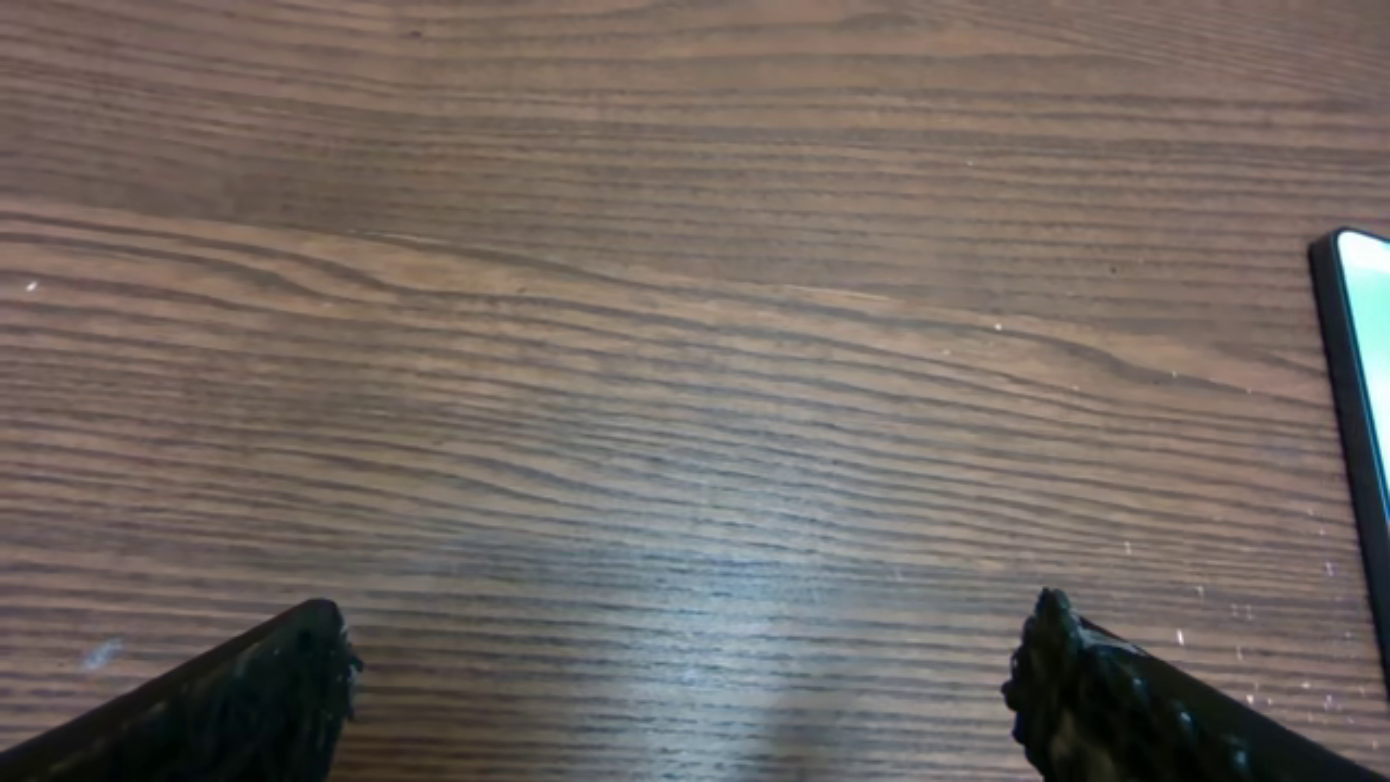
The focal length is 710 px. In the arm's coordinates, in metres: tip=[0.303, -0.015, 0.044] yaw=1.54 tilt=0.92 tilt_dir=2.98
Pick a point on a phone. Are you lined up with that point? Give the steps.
Phone: at (1349, 257)
Going straight down, the gripper lands at: (643, 671)
Offset right in the image ≈ 0.217 m
Offset up in the image ≈ 0.127 m
Image right, in the arm's axes = (cos(yaw), sin(yaw)) = (cos(1.54), sin(1.54)) = (0.031, 1.000)
Image up, in the arm's axes = (-sin(yaw), cos(yaw)) = (-1.000, 0.031)
Move = offset right * image right + offset up * image up = 0.217 * (0.031, 1.000) + 0.127 * (-1.000, 0.031) = (-0.120, 0.221) m
Goal = tip + move = (0.303, -0.015) + (-0.120, 0.221) = (0.183, 0.206) m
Length of the move = sqrt((-0.120)^2 + 0.221^2) = 0.251 m
Lined up (within 0.02 m)? 0.251 >= 0.02, so no
